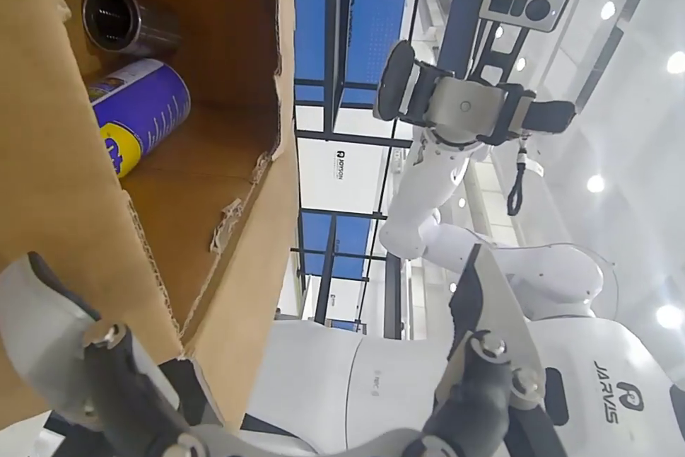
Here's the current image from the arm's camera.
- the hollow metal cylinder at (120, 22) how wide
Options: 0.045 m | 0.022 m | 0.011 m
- 0.045 m
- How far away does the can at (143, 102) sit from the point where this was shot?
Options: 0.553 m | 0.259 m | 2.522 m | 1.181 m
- 0.259 m
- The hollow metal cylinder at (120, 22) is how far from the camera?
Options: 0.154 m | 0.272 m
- 0.272 m
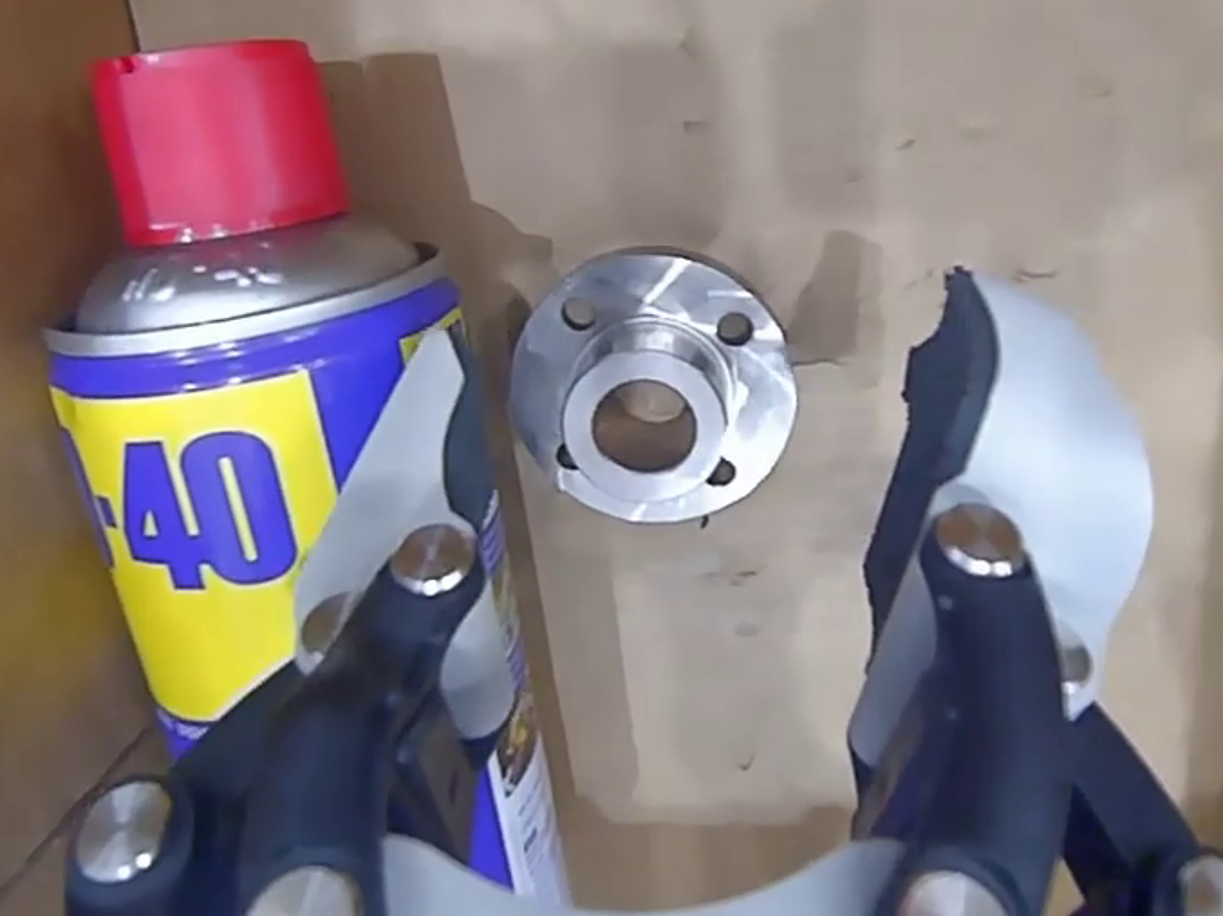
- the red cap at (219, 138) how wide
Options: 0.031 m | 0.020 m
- 0.031 m
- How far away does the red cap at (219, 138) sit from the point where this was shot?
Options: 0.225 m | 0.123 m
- 0.123 m
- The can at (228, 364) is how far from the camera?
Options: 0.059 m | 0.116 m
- 0.116 m
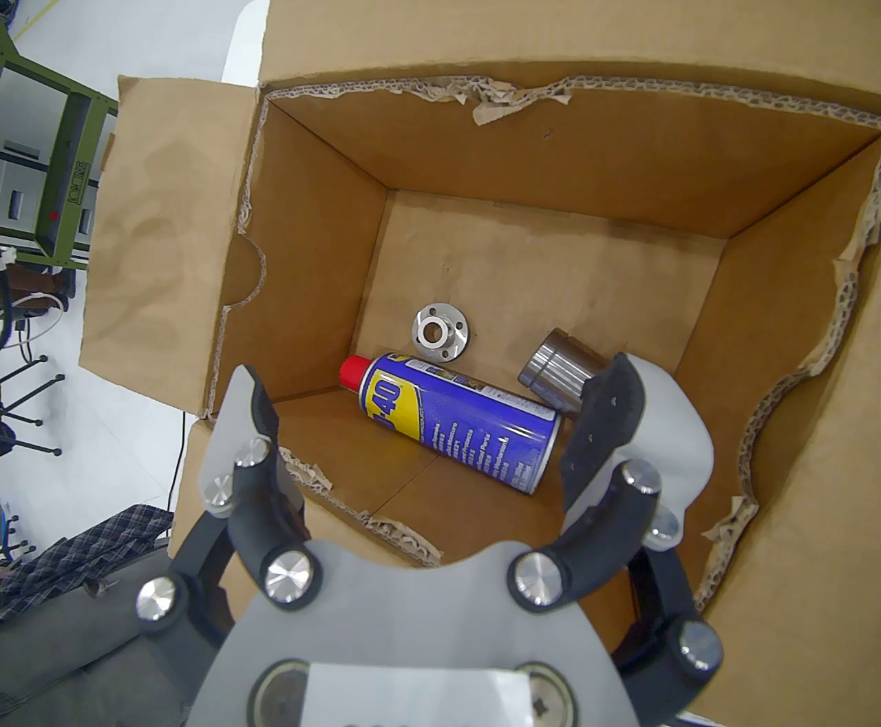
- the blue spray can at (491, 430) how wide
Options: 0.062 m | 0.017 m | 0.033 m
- 0.062 m
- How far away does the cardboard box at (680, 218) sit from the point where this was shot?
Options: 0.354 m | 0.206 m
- 0.206 m
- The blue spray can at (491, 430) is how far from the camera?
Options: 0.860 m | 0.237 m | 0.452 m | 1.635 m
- 0.237 m
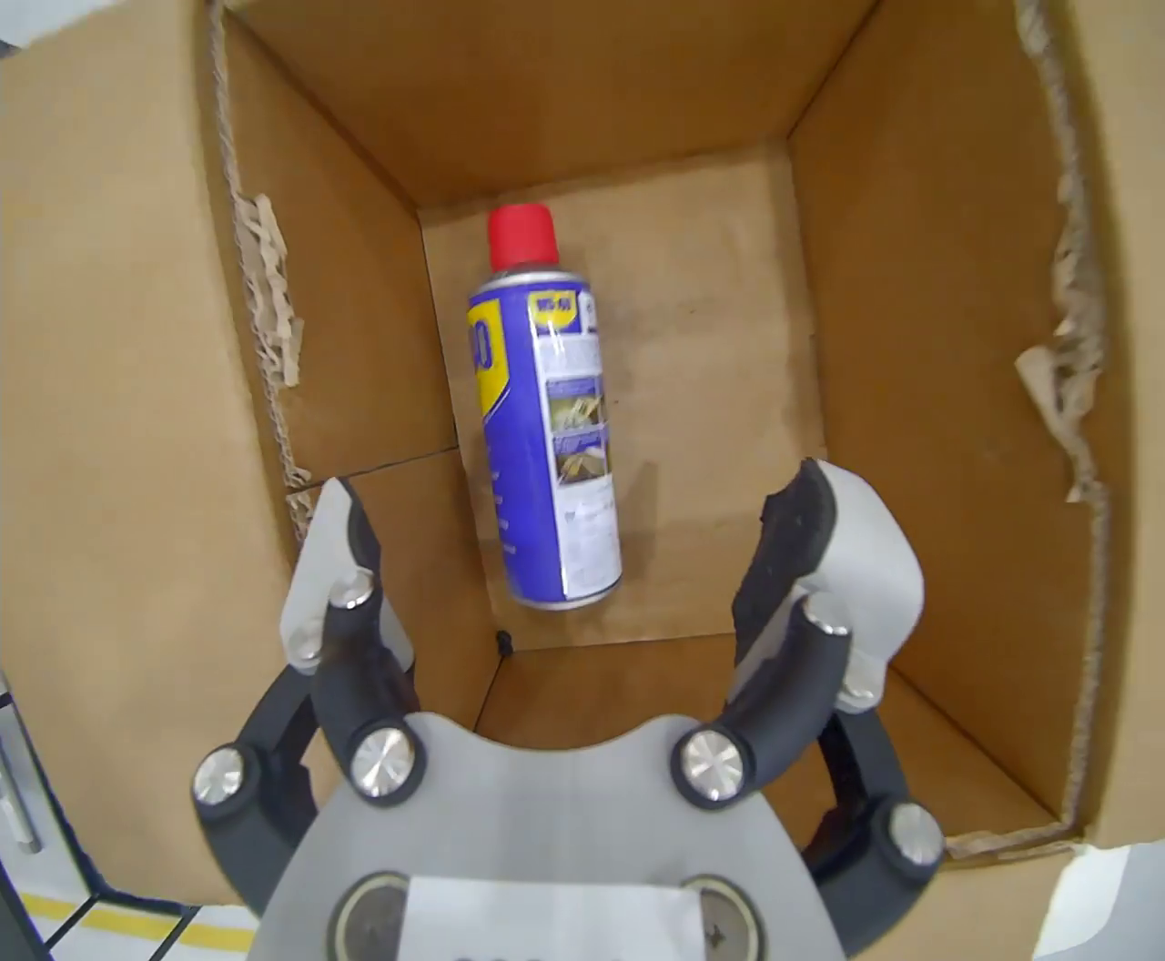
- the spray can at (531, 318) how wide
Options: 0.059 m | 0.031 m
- 0.059 m
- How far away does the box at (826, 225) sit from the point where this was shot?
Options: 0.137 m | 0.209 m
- 0.209 m
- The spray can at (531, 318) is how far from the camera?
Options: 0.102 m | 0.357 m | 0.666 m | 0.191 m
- 0.191 m
